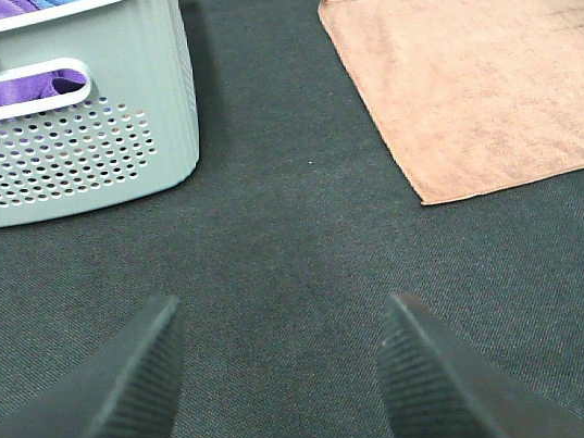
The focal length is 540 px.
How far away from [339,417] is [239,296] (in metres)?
0.111

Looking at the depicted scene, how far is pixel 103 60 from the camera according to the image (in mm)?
344

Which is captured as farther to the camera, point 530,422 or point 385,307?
point 385,307

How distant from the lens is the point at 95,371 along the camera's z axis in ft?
0.280

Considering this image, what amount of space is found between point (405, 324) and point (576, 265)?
35.8 cm

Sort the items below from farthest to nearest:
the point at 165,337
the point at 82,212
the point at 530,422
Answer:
1. the point at 82,212
2. the point at 165,337
3. the point at 530,422

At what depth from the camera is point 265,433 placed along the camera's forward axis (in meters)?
0.345

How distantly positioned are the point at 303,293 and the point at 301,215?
73mm

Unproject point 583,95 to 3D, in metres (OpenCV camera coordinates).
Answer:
(0.282, -0.121, 0.527)

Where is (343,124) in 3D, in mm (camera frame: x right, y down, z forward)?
(49, -91, 514)

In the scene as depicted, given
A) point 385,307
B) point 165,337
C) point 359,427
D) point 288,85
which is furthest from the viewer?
point 288,85

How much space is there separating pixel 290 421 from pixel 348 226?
0.523ft

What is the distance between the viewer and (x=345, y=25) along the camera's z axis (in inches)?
24.09

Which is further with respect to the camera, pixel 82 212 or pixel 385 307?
pixel 82 212

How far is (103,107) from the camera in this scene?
37.3 centimetres

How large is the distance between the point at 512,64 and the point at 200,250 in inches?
14.83

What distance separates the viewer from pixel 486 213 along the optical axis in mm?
444

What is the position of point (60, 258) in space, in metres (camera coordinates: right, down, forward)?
(-0.185, 0.031, 0.429)

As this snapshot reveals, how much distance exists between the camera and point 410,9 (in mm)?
628

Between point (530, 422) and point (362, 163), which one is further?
point (362, 163)

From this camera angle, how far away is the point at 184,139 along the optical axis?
17.18 inches

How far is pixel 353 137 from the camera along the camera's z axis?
50.2 centimetres

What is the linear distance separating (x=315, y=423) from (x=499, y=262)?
185mm
